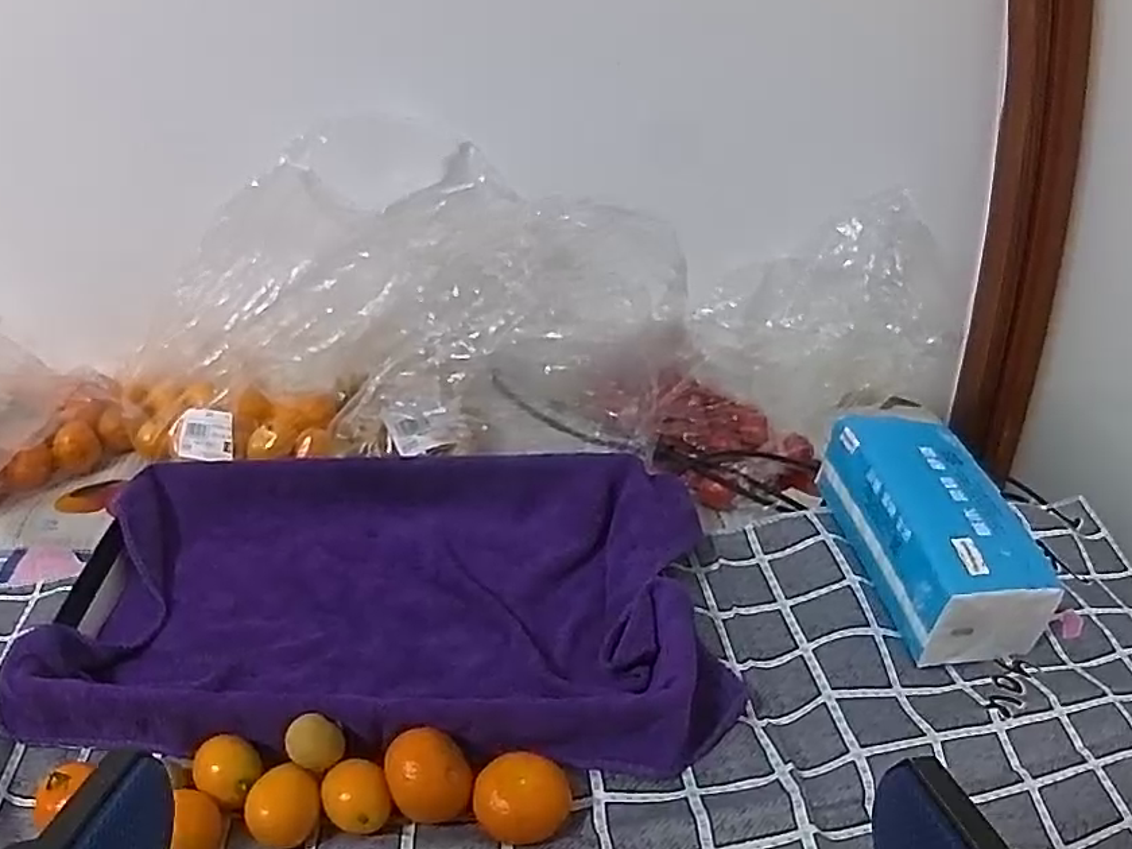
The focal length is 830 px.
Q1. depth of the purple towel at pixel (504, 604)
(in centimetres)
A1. 44.6cm.

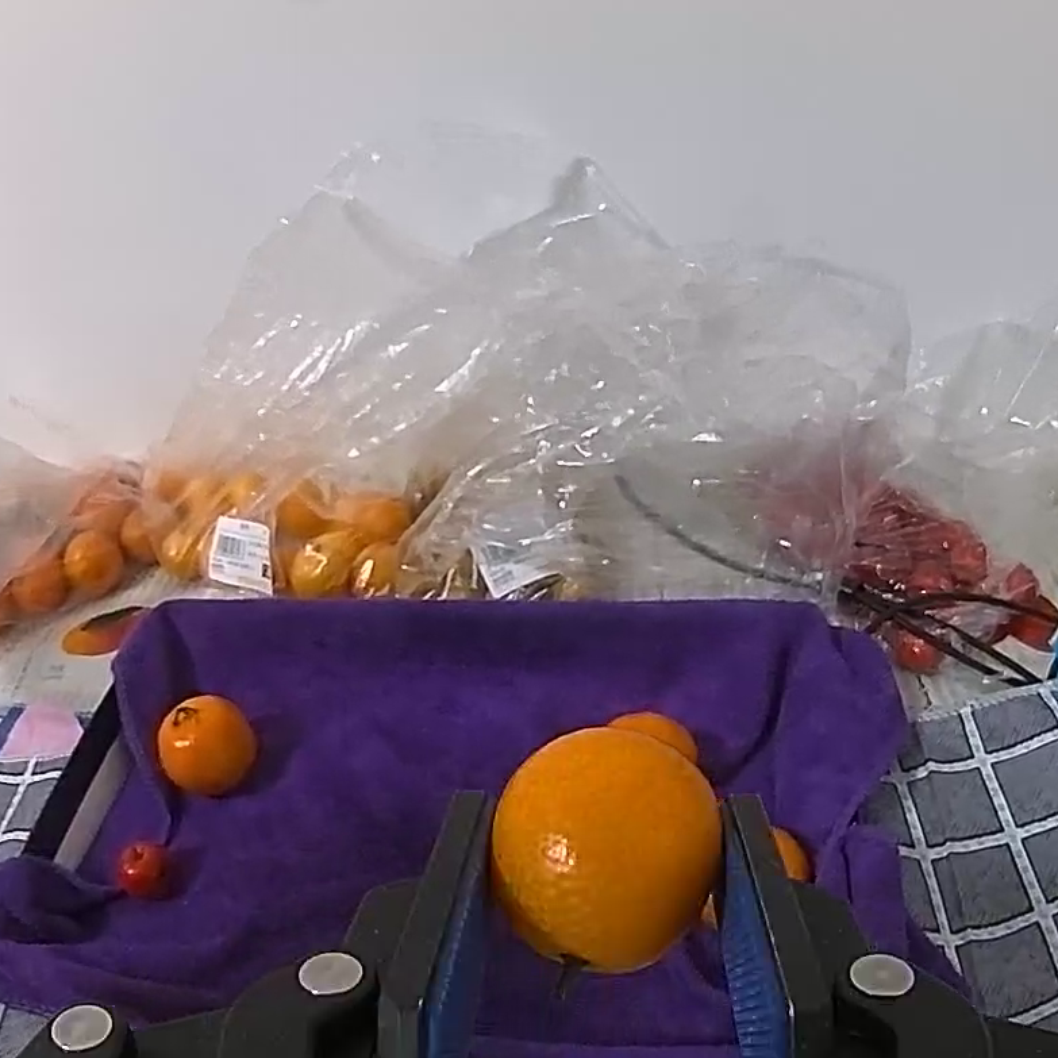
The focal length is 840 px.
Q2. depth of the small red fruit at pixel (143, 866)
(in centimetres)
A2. 28.0cm.

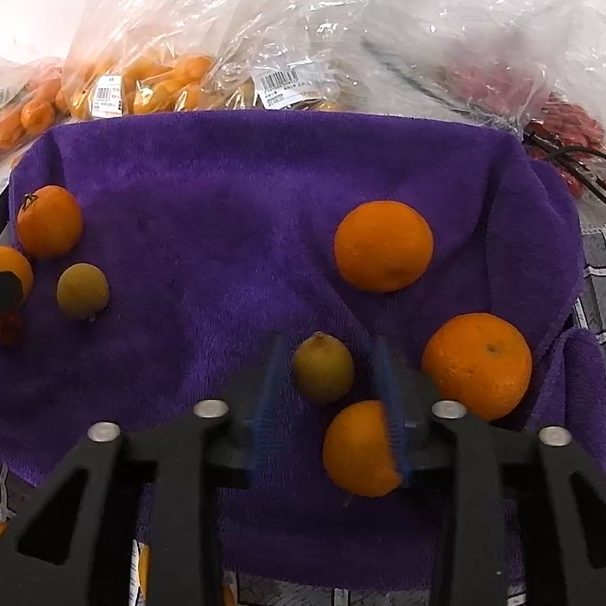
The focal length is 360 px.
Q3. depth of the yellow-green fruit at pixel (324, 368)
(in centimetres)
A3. 12.0cm.

